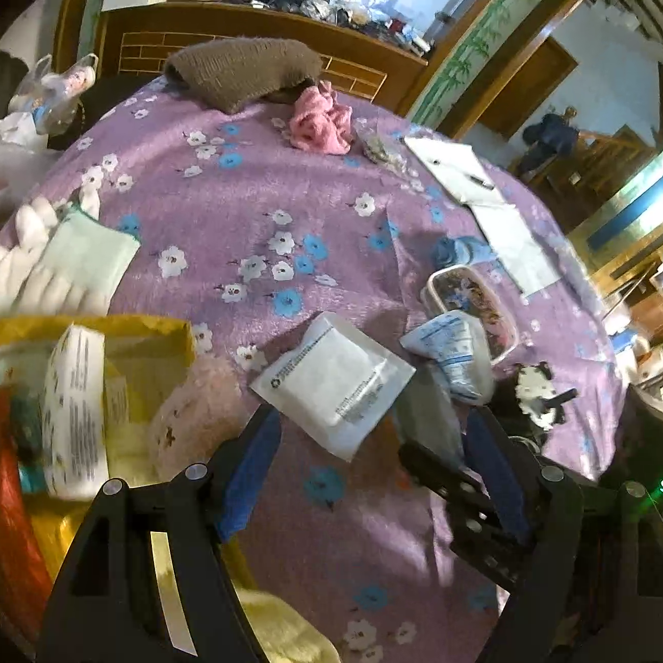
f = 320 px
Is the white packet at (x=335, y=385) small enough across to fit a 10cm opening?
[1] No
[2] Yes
2
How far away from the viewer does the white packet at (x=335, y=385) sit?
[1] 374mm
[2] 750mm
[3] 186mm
3
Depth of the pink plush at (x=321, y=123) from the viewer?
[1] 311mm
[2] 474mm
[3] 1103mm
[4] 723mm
1
